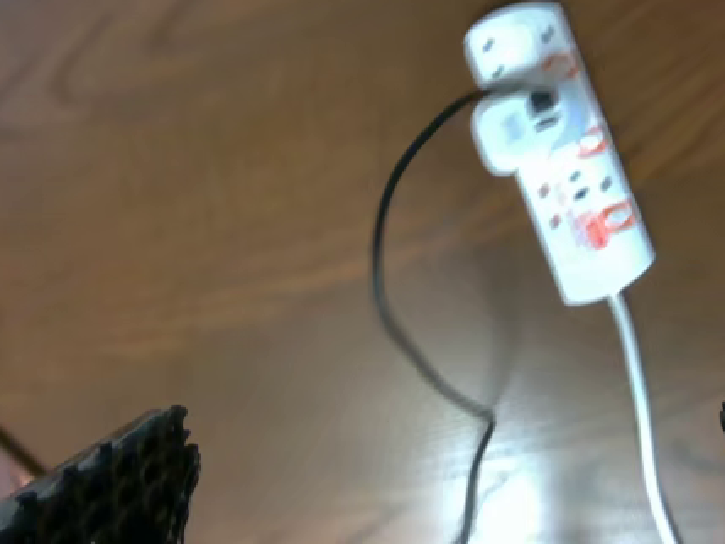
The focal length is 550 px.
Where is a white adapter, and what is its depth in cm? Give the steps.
Pixel: (541, 137)
Endpoints: (493, 12), (605, 298)
Size in the image = √((605 - 493)² + (298 - 12)²) = 307 px
Real size ≈ 20.6 cm
Depth = focal length × real size / size in the image = 550 × 20.6 / 307 = 36.9 cm
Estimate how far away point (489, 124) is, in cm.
34.5
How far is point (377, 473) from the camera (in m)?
0.437
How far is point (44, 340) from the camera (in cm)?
49.6
